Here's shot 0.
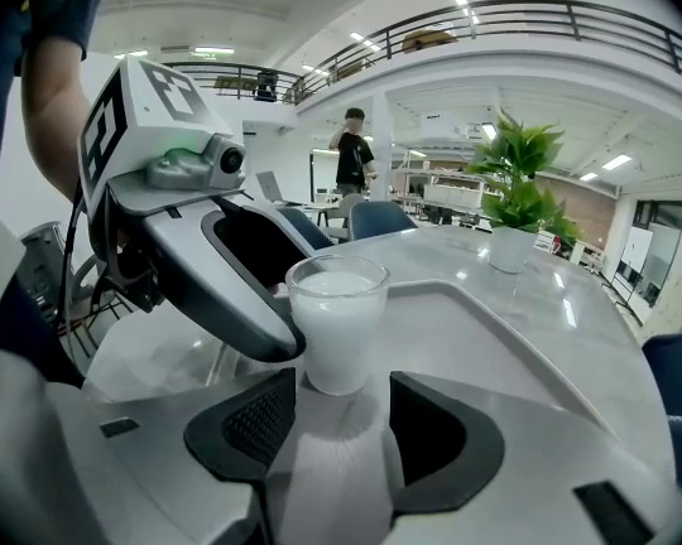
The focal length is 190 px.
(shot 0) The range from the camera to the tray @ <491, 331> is 6 inches.
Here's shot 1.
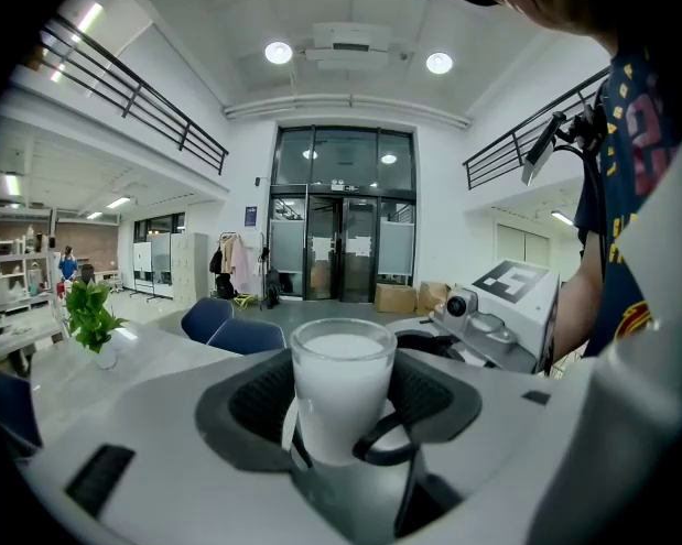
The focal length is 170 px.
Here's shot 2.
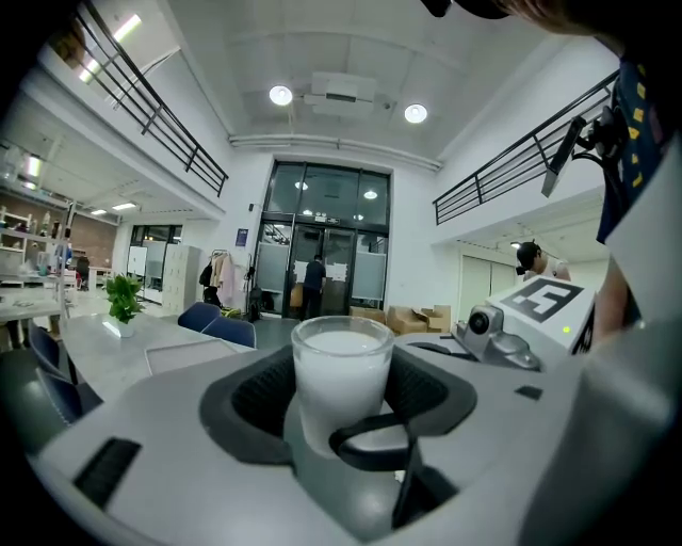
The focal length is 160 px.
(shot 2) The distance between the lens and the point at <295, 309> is 160 inches.
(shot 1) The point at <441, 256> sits 140 inches from the camera.
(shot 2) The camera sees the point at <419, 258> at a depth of 163 inches.
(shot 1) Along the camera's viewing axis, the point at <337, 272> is 154 inches out.
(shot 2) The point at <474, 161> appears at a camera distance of 106 inches.
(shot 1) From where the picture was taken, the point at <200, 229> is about 135 inches away.
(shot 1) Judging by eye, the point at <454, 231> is 138 inches from the camera.
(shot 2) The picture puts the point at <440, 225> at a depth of 155 inches.
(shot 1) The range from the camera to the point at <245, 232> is 131 inches.
